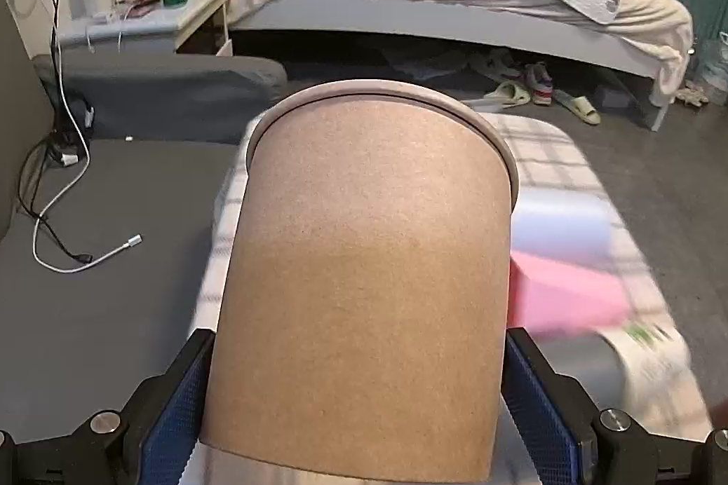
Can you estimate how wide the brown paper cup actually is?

2.7 inches

